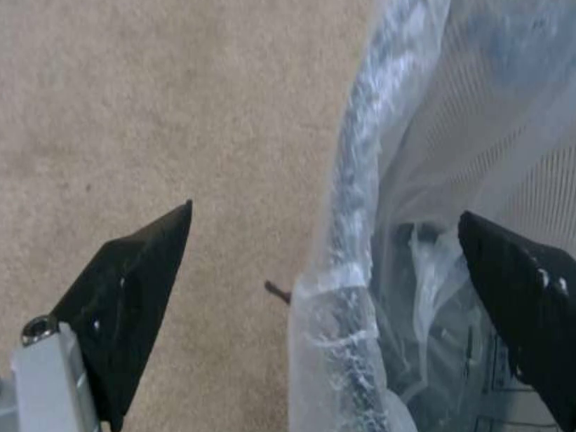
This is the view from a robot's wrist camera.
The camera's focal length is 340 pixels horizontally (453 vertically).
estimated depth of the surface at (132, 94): 43 centimeters.
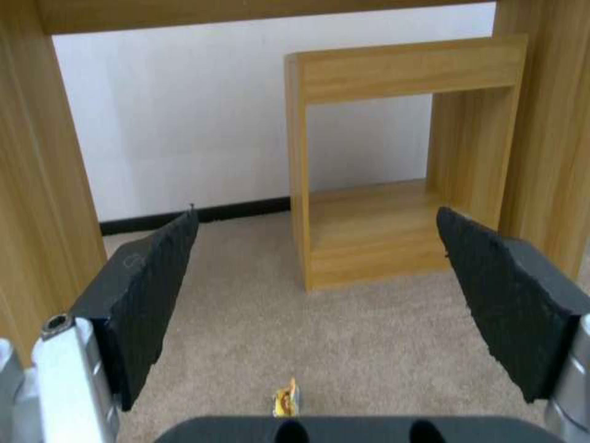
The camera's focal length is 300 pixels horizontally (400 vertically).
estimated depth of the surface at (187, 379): 63 centimeters.
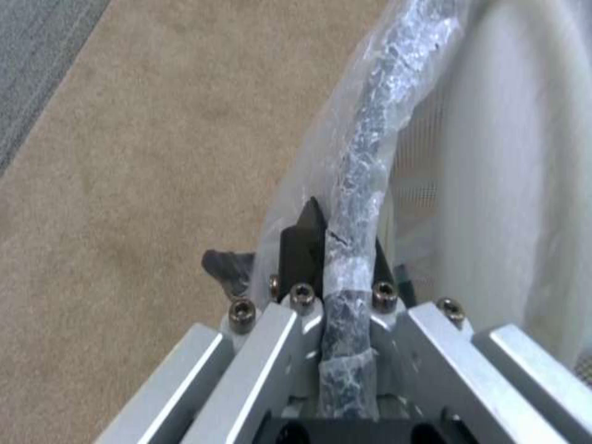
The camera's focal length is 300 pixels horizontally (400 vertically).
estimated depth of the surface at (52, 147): 52 centimeters.
